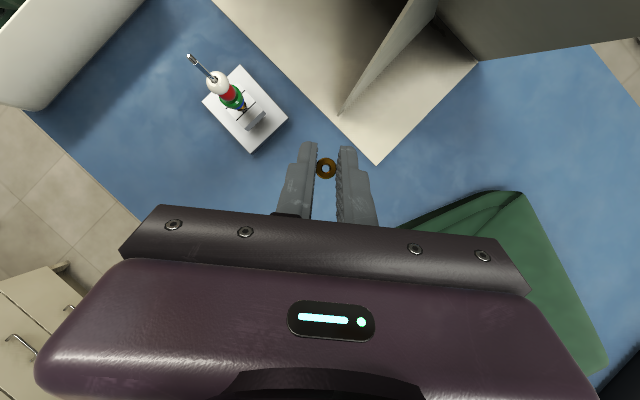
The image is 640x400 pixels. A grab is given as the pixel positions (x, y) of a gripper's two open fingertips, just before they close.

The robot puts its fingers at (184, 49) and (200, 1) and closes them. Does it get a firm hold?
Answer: No

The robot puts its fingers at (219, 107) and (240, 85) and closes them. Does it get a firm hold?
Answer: No

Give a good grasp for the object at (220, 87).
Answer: [[197, 87], [218, 63]]

